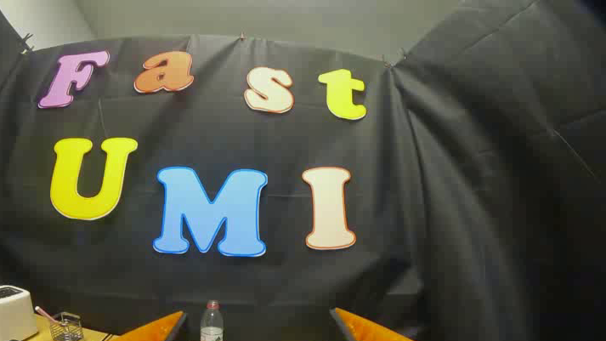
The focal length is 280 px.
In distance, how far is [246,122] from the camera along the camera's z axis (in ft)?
3.082

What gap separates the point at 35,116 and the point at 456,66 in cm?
163.6

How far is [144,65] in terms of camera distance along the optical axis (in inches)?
37.03

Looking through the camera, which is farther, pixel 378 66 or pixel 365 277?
pixel 378 66

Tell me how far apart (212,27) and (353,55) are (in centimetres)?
178.8

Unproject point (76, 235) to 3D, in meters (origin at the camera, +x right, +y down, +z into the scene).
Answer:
(-0.727, 0.220, 0.629)

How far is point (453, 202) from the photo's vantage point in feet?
2.514

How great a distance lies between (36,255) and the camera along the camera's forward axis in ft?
1.774

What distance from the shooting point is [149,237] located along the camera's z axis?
2.332ft

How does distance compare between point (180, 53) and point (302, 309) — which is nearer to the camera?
point (302, 309)

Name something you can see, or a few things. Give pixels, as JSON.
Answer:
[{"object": "white toaster", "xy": [3, 314]}, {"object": "wire basket", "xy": [67, 329]}, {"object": "water bottle", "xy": [212, 333]}]

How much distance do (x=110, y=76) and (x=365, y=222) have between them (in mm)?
1210

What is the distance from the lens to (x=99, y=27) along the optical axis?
5.818ft

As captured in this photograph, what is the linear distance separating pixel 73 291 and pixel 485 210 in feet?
4.340

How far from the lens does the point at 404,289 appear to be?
0.786 m

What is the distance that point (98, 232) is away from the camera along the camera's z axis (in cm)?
66.1

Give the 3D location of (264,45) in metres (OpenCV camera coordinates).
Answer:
(-0.147, -0.659, 1.128)

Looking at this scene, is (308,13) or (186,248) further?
(308,13)
